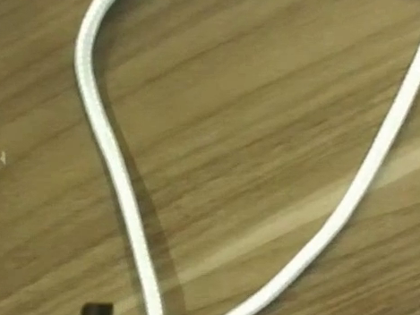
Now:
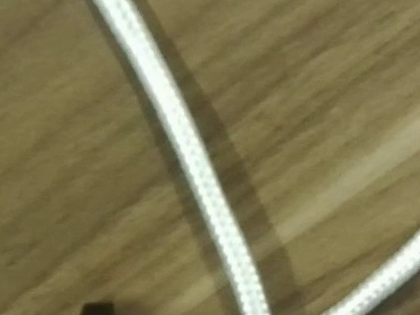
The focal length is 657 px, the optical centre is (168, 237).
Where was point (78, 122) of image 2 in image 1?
[72, 193]
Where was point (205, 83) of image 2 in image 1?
[148, 184]
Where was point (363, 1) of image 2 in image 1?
[244, 154]
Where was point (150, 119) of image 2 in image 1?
[114, 198]
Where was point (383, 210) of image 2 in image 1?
[242, 274]
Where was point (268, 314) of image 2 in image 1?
out of view
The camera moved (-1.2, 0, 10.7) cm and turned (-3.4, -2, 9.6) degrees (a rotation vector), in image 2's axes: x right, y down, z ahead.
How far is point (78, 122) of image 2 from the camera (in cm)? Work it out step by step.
Same point in image 1: (72, 193)
Lens distortion: small
Without the rotation = (72, 193) rotated by (3.4, 2, -9.6) degrees = (86, 169)
Disparity in y = 169 − 122 = 47 px
Pixels from centre = 169 − 237 = -68 px
Depth = (focal length × move down − pixels from centre × move ahead) ÷ disparity = (657 × 0 − (-68) × 10.7) ÷ 47 = (0 − (-727.6)) ÷ 47 = 727.6 ÷ 47 = 15.5 cm
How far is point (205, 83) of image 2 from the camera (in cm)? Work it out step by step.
Same point in image 1: (148, 184)
Lens distortion: small
Without the rotation = (148, 184) rotated by (3.4, 2, -9.6) degrees = (159, 147)
Disparity in y = 147 − 83 = 64 px
Pixels from centre = 147 − 237 = -90 px
Depth = (focal length × move down − pixels from centre × move ahead) ÷ disparity = (657 × 0 − (-90) × 10.7) ÷ 64 = (0 − (-963)) ÷ 64 = 963 ÷ 64 = 15.0 cm
